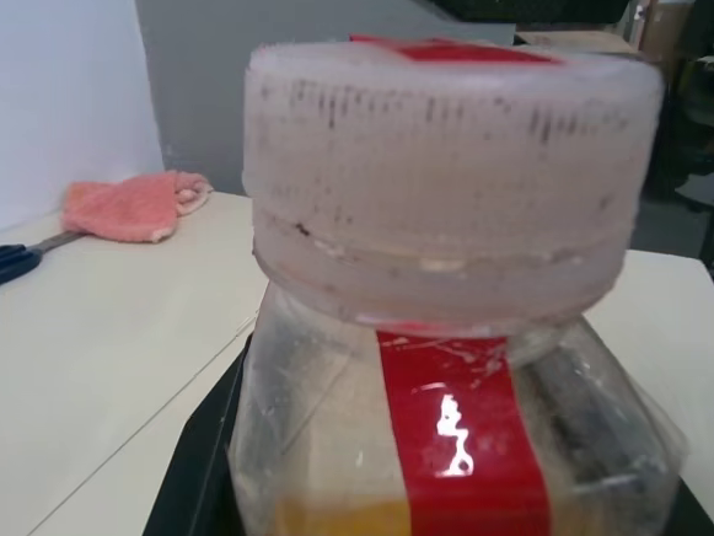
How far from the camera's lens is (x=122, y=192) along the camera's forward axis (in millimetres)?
602

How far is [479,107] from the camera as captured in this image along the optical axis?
6.1 centimetres

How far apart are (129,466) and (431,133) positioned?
283mm

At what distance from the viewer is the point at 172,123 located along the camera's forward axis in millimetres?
758

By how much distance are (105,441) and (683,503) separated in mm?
305

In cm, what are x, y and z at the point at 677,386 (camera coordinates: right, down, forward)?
(22.7, 8.4, 33.9)

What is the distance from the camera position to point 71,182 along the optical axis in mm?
642

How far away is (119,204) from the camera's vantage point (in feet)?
1.91

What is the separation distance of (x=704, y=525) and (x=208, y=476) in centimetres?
6.4

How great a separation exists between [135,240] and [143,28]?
36.2cm

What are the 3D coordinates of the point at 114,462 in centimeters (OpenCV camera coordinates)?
(-13.9, 11.2, 27.2)

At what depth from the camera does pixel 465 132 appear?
0.06 meters

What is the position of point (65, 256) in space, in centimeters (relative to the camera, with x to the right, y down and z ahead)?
(-31.3, -1.3, 51.6)

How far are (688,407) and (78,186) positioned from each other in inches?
27.16

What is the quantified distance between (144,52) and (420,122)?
0.80m

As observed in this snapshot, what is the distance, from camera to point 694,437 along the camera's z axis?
0.977 ft

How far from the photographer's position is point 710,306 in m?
0.44

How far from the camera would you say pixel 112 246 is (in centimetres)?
54.2
